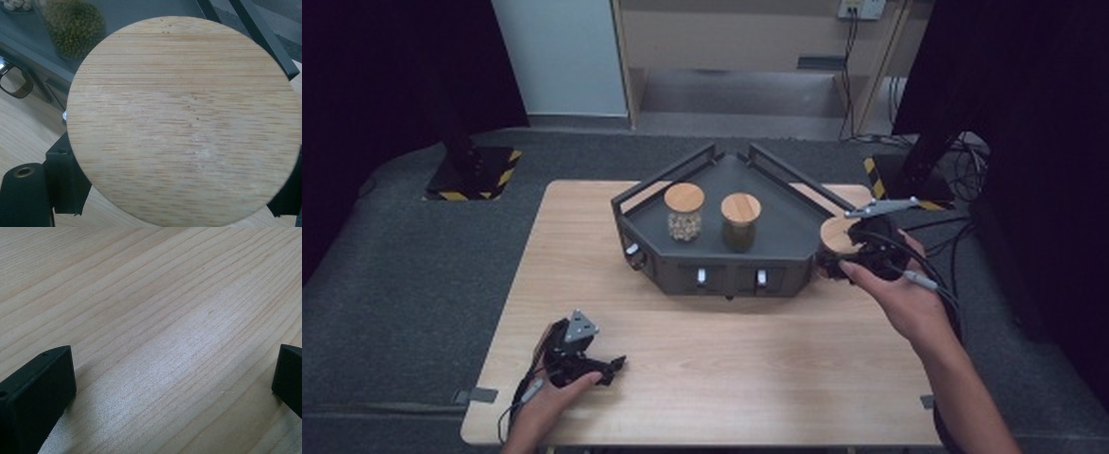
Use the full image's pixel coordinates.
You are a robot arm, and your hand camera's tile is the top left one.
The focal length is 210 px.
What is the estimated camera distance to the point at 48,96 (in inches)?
10.61

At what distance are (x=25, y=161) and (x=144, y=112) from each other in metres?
0.288

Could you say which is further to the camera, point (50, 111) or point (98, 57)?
point (50, 111)

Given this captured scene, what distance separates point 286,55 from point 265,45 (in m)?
0.020

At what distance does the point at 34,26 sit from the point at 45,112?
0.128m

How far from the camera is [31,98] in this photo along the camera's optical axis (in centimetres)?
32.2

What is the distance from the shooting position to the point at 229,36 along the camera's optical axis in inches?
2.40

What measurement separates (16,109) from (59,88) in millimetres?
150

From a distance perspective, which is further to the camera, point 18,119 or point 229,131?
point 18,119

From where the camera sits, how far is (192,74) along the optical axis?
5.8cm

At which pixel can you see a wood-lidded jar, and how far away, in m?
(183, 121), 0.054 m

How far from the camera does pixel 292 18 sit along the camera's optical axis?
141.5cm

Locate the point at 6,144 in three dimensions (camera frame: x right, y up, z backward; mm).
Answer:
(-203, -43, -286)

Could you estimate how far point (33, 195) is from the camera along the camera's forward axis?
0.195ft

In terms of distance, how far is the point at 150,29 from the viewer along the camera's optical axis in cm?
6.2

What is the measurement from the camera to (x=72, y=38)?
0.641ft

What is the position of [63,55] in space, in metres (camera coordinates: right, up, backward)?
(-0.093, 0.062, -0.218)

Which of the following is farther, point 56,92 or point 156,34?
point 56,92
